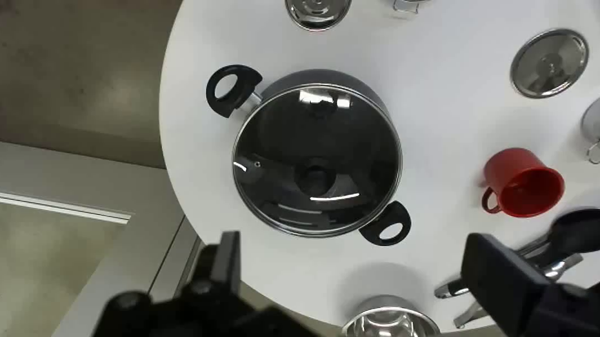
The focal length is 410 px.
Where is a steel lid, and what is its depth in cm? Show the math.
Position in the image: (316, 147)
Endpoints: (233, 160), (401, 160)
Span in the image = 401 - 233 = 168 px
Real span ~ 24.9 cm
Depth = focal length * real span / span in the image = 410 * 24.9 / 168 = 60.8 cm
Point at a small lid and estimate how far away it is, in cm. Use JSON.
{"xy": [551, 59], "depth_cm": 58.8}
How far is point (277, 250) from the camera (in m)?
0.852
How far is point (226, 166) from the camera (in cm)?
75.1
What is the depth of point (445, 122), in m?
0.659
